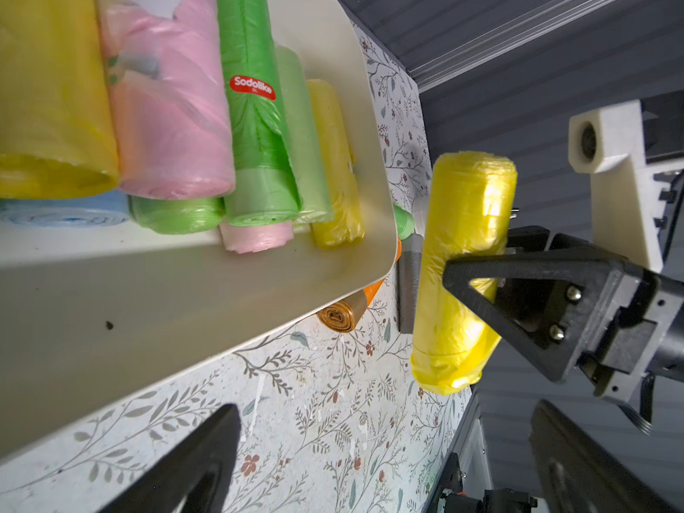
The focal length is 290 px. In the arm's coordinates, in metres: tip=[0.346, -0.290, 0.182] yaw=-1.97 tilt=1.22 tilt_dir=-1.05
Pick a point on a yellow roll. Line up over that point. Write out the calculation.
Yellow roll: at (467, 216)
Where the gripper would land: (145, 398)
Gap right in the image ≈ 0.045 m
Gap up in the image ≈ 0.082 m
Image right, in the arm's axes = (cos(yaw), sin(yaw)) = (cos(-1.97), sin(-1.97)) = (-0.389, -0.921)
Image up, in the arm's axes = (-sin(yaw), cos(yaw)) = (0.921, -0.389)
Move = gap right × image right + gap up × image up = 0.045 × (-0.389, -0.921) + 0.082 × (0.921, -0.389) = (0.058, -0.073) m
Goal = tip + move = (0.346, -0.290) + (0.058, -0.073) = (0.404, -0.363) m
Distance to move = √(0.058² + (-0.073)²) = 0.093 m
Lined up to begin with (within 0.02 m)? 0.093 ≥ 0.02, so no
